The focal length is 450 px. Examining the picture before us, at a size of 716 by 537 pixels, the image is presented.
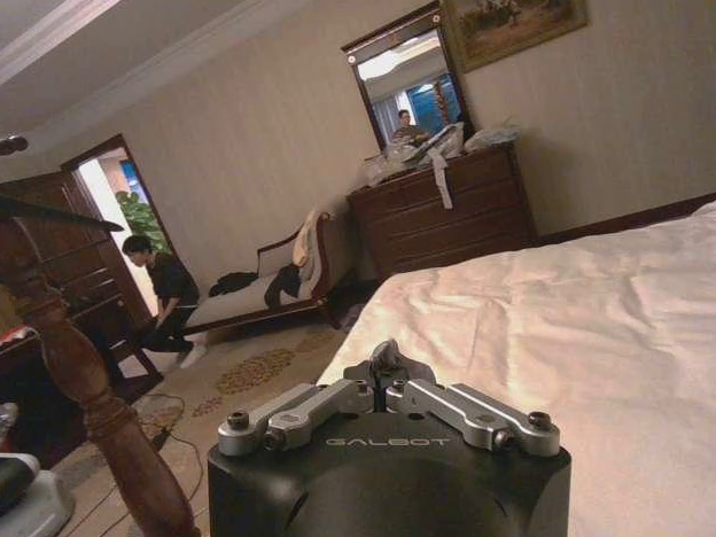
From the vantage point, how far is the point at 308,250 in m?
3.283

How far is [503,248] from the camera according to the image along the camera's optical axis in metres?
3.048

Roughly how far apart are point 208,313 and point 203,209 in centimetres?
112.5

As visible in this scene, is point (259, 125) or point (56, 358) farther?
point (259, 125)

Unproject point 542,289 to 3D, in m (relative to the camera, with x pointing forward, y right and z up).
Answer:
(1.234, 0.504, -0.058)

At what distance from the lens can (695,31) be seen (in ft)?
9.133

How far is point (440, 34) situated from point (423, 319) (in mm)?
2580

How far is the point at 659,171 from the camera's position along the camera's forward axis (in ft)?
10.129

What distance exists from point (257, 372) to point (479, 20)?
2884mm

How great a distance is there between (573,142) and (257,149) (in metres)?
2.517

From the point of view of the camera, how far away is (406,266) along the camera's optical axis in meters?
3.317

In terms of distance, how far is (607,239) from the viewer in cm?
143.1

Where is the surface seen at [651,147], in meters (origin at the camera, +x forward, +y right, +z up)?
(3.054, 1.989, 0.823)

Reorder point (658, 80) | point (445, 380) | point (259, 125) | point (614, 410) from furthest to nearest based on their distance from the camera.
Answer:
point (259, 125) → point (658, 80) → point (445, 380) → point (614, 410)

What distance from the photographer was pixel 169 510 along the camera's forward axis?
34.04 inches

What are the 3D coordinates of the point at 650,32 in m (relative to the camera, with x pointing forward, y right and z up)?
(2.848, 1.845, 1.492)

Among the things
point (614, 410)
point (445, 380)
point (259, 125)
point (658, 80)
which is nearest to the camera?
point (614, 410)

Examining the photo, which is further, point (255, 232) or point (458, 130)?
point (255, 232)

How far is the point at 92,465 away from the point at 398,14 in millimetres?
3601

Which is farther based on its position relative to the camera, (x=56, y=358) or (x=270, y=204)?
(x=270, y=204)

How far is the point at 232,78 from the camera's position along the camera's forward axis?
148.33 inches

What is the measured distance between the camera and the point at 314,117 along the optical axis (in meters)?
3.669

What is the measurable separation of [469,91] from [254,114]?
178.6 cm
